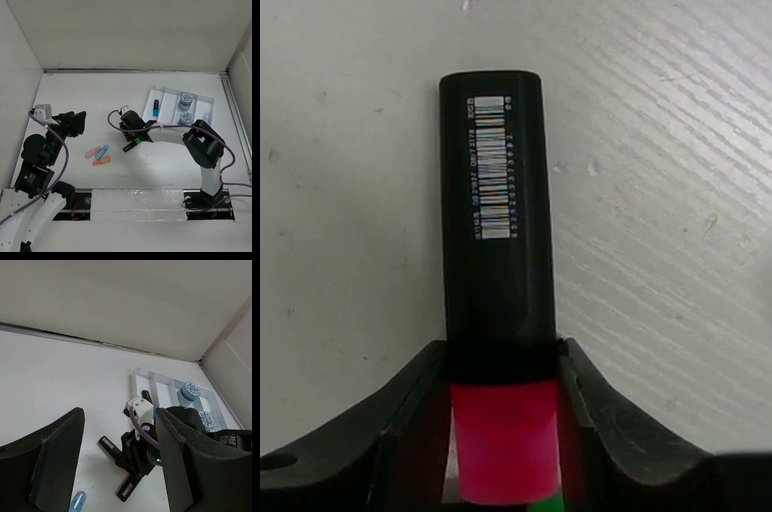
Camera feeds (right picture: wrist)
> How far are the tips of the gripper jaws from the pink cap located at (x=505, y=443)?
~25 mm.
